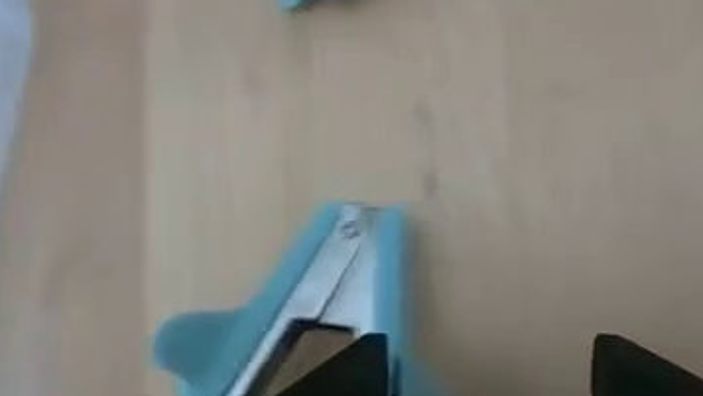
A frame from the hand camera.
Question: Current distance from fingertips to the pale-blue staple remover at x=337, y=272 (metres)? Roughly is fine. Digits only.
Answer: 0.04

